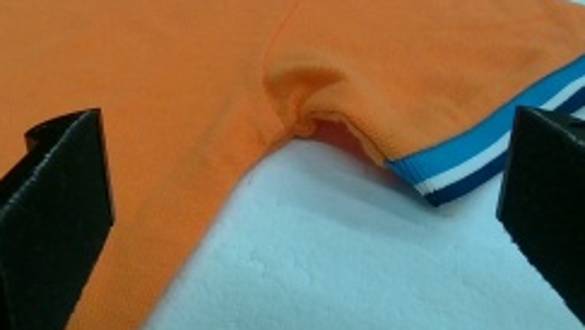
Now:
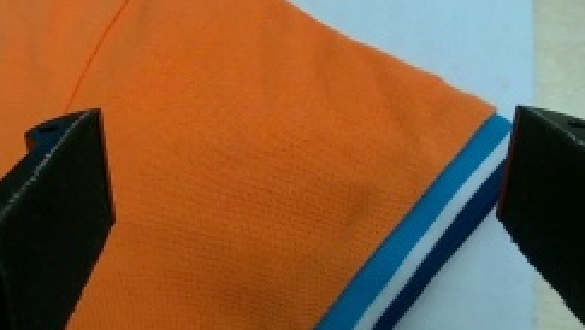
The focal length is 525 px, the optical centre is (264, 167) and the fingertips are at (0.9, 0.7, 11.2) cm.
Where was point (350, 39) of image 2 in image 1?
out of view
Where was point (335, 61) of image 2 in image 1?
out of view
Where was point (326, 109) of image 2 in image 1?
[501, 14]
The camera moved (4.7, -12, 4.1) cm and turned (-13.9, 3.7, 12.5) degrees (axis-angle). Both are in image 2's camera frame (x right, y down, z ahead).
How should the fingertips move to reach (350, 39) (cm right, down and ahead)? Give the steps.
In image 1: out of view, so can't triangulate
Depth by eye ≈ 18.1 cm
Right of the camera = (x − centre x) × depth / focal length = (350 − 264) × 18.1 / 525 = 3.0 cm
Down from the camera = (y − centre y) × depth / focal length = (39 − 167) × 18.1 / 525 = -4.4 cm
From the fingertips = (right, down, depth) − fingertips = (3.0, -4.4, 18.1) − (0.9, 0.7, 11.2) = (2.1, -5.1, 6.9) cm
Would the fingertips close on that exact spot? no
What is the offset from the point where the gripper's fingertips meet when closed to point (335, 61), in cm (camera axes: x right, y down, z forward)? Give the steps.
In image 1: out of view, so can't triangulate
Depth by eye ≈ 17.6 cm
Right of the camera = (x − centre x) × depth / focal length = (335 − 264) × 17.6 / 525 = 2.4 cm
Down from the camera = (y − centre y) × depth / focal length = (61 − 167) × 17.6 / 525 = -3.6 cm
From the fingertips = (right, down, depth) − fingertips = (2.4, -3.6, 17.6) − (0.9, 0.7, 11.2) = (1.5, -4.3, 6.4) cm
Would the fingertips close on that exact spot? no
